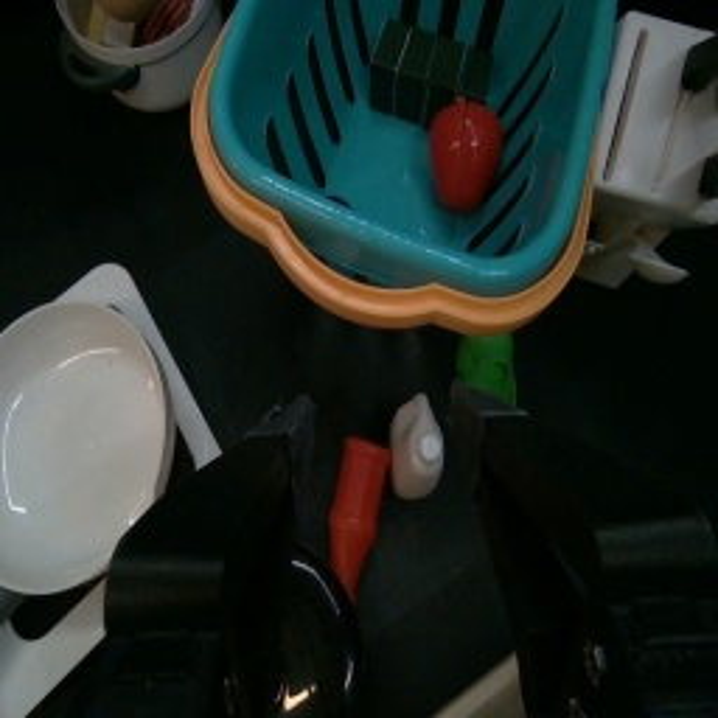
Identify the one closer to the camera: the shallow white pan seen at <82, 436> or the teal basket seen at <391, 172>.
the shallow white pan

What distance is the red fruit seen at <466, 155> from the camera at? No need to be exact.
approx. 29cm

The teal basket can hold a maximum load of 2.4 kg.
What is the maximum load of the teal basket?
2.4 kg

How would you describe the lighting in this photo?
The scene is dimly lit, with dark shadows and a few bright reflections on shiny surfaces.

Which has more distance from the camera: the spot at pixel <99, 225> or the spot at pixel <110, 433>?
the spot at pixel <99, 225>

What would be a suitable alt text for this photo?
A gripper's view of toy kitchen items on a dark surface, including a teal basket, a white pan and a red bottle.

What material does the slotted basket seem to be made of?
Plastic

the depth at the spot at pixel <380, 368>? No need to be exact.
approx. 30cm

